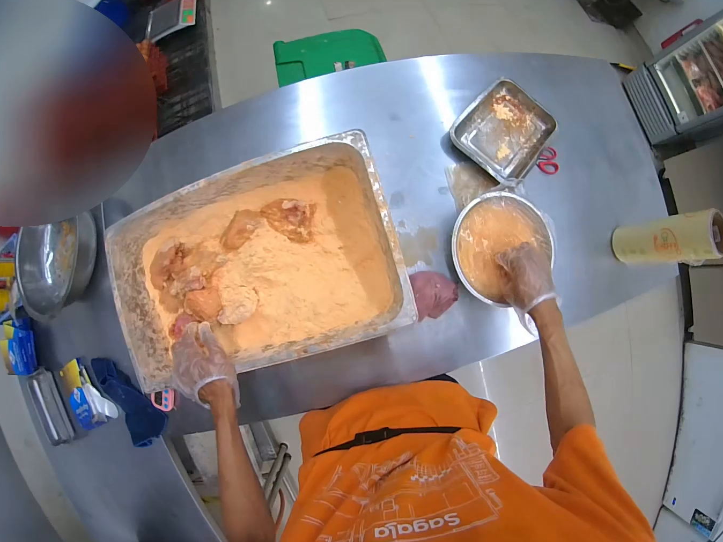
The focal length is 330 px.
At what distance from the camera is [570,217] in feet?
2.191

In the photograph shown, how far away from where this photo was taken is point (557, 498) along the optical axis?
218 millimetres

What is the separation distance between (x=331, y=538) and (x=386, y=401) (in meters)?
0.306

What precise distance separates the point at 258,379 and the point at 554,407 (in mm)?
573

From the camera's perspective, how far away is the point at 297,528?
29.2cm

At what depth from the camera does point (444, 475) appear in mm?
319

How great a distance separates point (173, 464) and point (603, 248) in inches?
47.24

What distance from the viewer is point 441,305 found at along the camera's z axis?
62.8 centimetres

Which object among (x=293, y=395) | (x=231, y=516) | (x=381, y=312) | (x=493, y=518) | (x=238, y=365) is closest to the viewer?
(x=493, y=518)

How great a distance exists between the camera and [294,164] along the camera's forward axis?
540mm

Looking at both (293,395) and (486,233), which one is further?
(293,395)

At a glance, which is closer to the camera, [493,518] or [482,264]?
[493,518]

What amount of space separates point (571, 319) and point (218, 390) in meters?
0.771

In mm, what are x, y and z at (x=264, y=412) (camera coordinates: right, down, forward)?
(-216, 306, 655)

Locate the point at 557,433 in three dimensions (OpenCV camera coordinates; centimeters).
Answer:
(29.9, 24.3, 39.3)

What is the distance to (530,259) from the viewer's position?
1.660 feet

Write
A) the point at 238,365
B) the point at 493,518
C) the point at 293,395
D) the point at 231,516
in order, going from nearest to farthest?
1. the point at 493,518
2. the point at 231,516
3. the point at 238,365
4. the point at 293,395

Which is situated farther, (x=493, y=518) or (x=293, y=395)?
(x=293, y=395)

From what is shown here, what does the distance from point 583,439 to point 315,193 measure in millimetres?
604

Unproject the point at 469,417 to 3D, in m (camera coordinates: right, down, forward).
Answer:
(0.194, 0.263, 0.531)

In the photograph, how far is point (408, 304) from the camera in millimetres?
507

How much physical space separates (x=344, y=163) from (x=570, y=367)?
52.0 cm

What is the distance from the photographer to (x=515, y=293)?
0.521m
